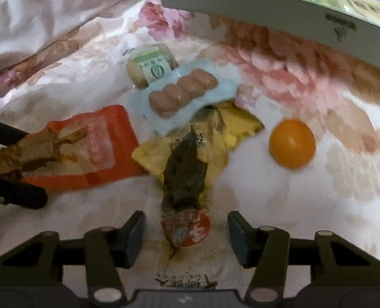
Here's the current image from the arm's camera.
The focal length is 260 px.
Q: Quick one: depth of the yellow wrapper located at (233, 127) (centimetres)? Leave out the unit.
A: 20.0
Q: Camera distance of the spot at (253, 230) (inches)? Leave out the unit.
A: 3.9
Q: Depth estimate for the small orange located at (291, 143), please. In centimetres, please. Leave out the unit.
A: 17.0
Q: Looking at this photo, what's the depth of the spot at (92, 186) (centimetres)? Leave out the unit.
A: 18.1
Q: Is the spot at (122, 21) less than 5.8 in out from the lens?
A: nope
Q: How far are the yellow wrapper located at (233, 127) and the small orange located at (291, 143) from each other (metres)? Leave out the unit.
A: 0.048
